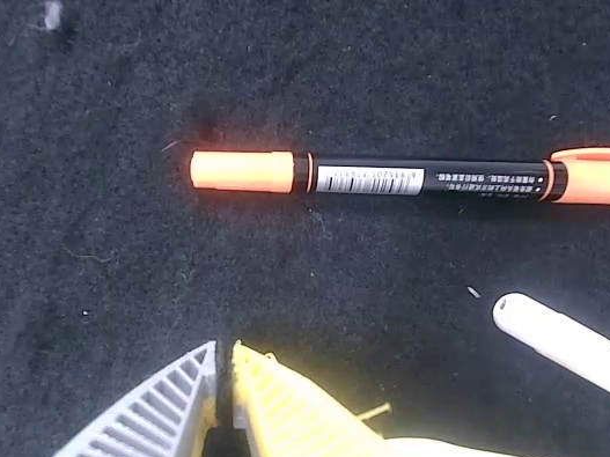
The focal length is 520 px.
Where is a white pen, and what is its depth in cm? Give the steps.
Pixel: (581, 353)
Opposite edges: (573, 371), (595, 332)
Apparent span = sqrt((595 - 573)^2 + (371 - 332)^2) = 45 px
True span ≈ 1.2 cm
Distance from the camera = focal length * true span / apparent span = 520 * 1.2 / 45 = 13.9 cm
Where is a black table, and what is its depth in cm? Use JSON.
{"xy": [38, 174], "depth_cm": 15.7}
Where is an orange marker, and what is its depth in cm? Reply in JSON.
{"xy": [419, 178], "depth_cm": 15.0}
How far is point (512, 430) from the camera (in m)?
0.151
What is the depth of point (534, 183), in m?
0.150
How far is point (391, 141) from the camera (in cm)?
15.8
